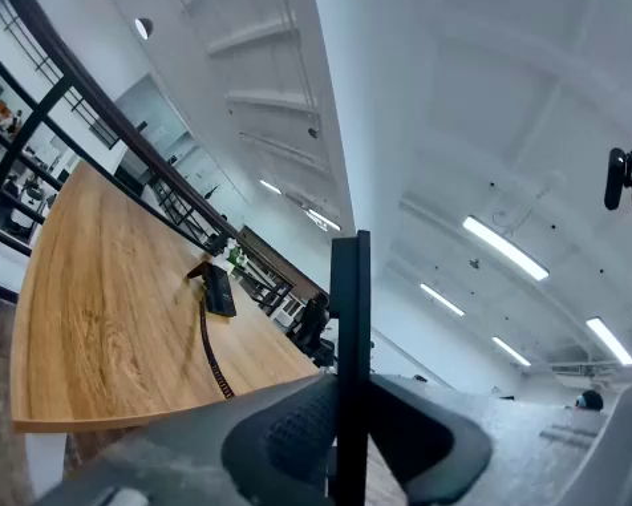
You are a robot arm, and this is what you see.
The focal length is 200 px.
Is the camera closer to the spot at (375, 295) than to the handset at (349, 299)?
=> no
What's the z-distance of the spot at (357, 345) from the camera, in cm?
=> about 9.5 cm
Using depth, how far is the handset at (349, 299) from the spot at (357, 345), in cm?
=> about 2.5 cm
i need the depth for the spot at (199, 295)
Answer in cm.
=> about 64.3 cm
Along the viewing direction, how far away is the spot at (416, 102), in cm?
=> about 207.3 cm
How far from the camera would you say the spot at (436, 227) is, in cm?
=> about 337.2 cm
